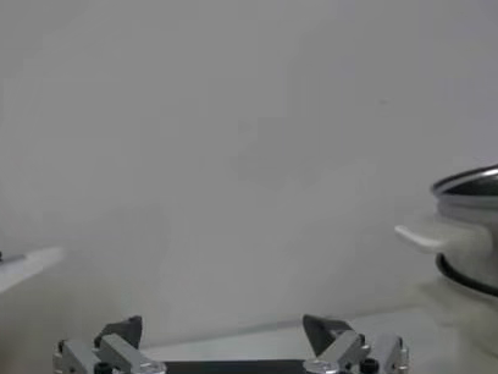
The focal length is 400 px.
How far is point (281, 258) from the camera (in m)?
0.662
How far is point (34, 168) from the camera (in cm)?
68.1
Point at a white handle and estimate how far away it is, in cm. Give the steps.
Position in the image: (438, 235)
Opposite edges: (397, 232), (489, 237)
Apparent span = sqrt((489 - 397)^2 + (237 - 232)^2) = 92 px
Physical span: about 7.1 cm
Depth = focal length * physical span / apparent span = 400 * 7.1 / 92 = 30.9 cm
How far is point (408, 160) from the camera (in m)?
0.617
